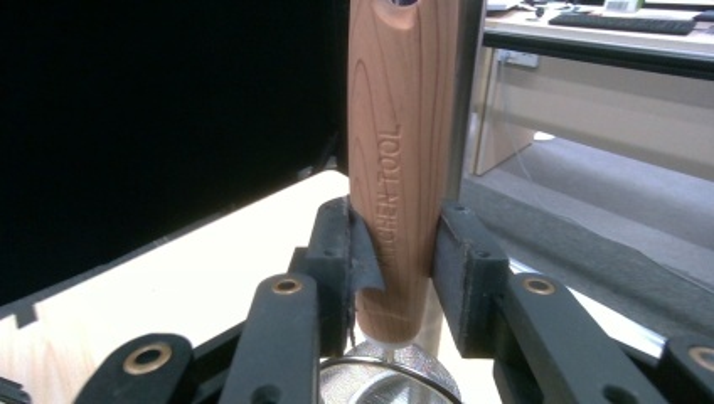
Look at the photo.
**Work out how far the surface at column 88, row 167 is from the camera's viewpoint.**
I'd estimate 53.3 centimetres.

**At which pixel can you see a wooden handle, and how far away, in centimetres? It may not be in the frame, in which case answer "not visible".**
column 399, row 160, 8.3 centimetres

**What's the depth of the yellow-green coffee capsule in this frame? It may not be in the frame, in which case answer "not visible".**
not visible

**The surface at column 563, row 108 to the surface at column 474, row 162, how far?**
Roughly 53.1 centimetres in a straight line.

